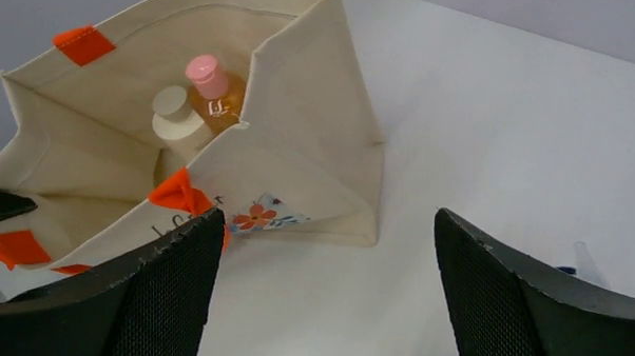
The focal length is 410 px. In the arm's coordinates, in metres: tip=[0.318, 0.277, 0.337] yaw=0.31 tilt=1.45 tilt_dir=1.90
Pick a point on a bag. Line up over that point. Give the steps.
Bag: pixel (293, 173)
Where the gripper would land: (390, 348)
Offset right in the picture: about -0.062 m
Offset up in the picture: about 0.118 m
Picture right, in the arm's axes = (cos(yaw), sin(yaw)) = (cos(0.31), sin(0.31)) = (0.952, 0.305)
Picture up, in the arm's axes = (-sin(yaw), cos(yaw)) = (-0.305, 0.952)
Move = offset right * picture right + offset up * picture up = -0.062 * (0.952, 0.305) + 0.118 * (-0.305, 0.952) = (-0.095, 0.093) m
Target = tip + move = (0.318, 0.277) + (-0.095, 0.093) = (0.223, 0.370) m
Distance to move = sqrt((-0.095)^2 + 0.093^2) = 0.133 m
Already lined up (within 0.02 m)? 0.133 >= 0.02, so no
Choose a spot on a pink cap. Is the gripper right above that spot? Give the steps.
Pink cap: pixel (205, 71)
Where the gripper would land: (390, 348)
Offset right in the picture: about -0.139 m
Offset up in the picture: about 0.209 m
Picture right, in the arm's axes = (cos(yaw), sin(yaw)) = (cos(0.31), sin(0.31)) = (0.952, 0.305)
Picture up, in the arm's axes = (-sin(yaw), cos(yaw)) = (-0.305, 0.952)
Move = offset right * picture right + offset up * picture up = -0.139 * (0.952, 0.305) + 0.209 * (-0.305, 0.952) = (-0.196, 0.157) m
Target = tip + move = (0.318, 0.277) + (-0.196, 0.157) = (0.122, 0.434) m
Distance to move = sqrt((-0.196)^2 + 0.157^2) = 0.251 m
Lined up (within 0.02 m)? 0.251 >= 0.02, so no
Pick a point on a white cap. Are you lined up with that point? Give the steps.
White cap: pixel (172, 106)
Where the gripper would land: (390, 348)
Offset right in the picture: about -0.202 m
Offset up in the picture: about 0.220 m
Picture right, in the arm's axes = (cos(yaw), sin(yaw)) = (cos(0.31), sin(0.31)) = (0.952, 0.305)
Picture up, in the arm's axes = (-sin(yaw), cos(yaw)) = (-0.305, 0.952)
Move = offset right * picture right + offset up * picture up = -0.202 * (0.952, 0.305) + 0.220 * (-0.305, 0.952) = (-0.259, 0.148) m
Target = tip + move = (0.318, 0.277) + (-0.259, 0.148) = (0.059, 0.425) m
Distance to move = sqrt((-0.259)^2 + 0.148^2) = 0.298 m
Lined up (within 0.02 m)? 0.298 >= 0.02, so no
